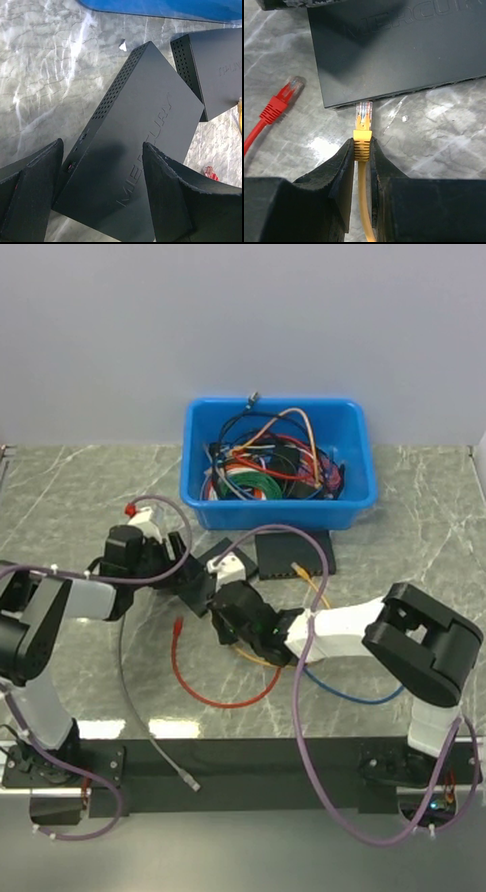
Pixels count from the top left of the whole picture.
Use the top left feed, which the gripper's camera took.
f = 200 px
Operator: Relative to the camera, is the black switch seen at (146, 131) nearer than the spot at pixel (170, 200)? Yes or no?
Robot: No
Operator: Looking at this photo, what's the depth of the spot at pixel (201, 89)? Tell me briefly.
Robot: The spot at pixel (201, 89) sits about 22.2 centimetres away.
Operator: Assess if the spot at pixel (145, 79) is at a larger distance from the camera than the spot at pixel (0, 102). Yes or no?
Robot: Yes
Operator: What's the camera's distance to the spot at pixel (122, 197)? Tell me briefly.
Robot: Its depth is about 15.4 centimetres.
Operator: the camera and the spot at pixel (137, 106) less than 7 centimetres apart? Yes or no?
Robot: No
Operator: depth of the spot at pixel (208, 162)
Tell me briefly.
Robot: I'd estimate 26.9 centimetres.
